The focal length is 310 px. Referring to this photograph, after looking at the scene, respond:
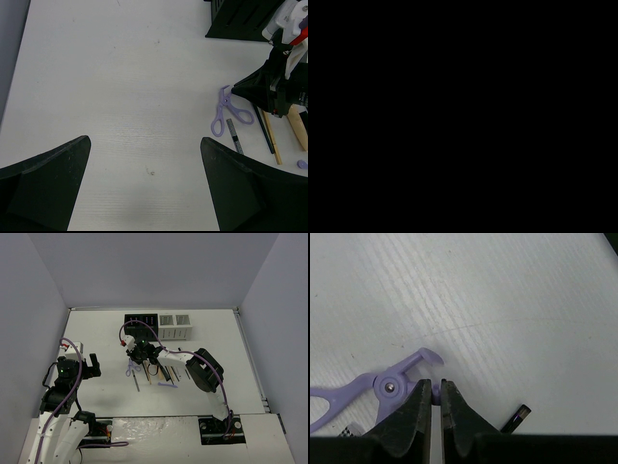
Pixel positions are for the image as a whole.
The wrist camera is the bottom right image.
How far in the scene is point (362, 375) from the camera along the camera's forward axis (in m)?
0.173

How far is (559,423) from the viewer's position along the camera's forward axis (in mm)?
187

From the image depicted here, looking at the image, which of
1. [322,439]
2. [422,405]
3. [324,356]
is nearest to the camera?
[322,439]

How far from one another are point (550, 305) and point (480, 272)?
47 mm

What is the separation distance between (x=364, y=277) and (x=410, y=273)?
1.07 inches

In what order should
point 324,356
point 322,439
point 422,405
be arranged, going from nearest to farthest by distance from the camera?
point 322,439
point 422,405
point 324,356

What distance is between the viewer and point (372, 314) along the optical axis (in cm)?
17.5

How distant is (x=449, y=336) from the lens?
18.0cm

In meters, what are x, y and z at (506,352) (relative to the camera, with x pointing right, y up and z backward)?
(0.025, -0.003, -0.184)

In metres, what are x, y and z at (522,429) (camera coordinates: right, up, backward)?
(0.034, -0.048, -0.184)

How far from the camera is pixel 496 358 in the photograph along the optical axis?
18.3 centimetres

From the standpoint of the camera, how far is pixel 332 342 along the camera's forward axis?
0.172 metres

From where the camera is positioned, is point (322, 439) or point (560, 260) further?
point (560, 260)

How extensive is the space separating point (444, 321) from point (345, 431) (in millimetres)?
86

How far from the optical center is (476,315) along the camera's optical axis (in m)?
0.183

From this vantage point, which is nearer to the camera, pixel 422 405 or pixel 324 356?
pixel 422 405

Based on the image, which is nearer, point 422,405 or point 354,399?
point 422,405

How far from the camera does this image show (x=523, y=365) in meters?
0.185

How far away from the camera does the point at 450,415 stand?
0.320ft

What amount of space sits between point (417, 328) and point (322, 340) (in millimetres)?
56

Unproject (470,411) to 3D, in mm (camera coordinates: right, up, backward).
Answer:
(2, -21, -101)

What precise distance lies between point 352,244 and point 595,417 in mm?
177
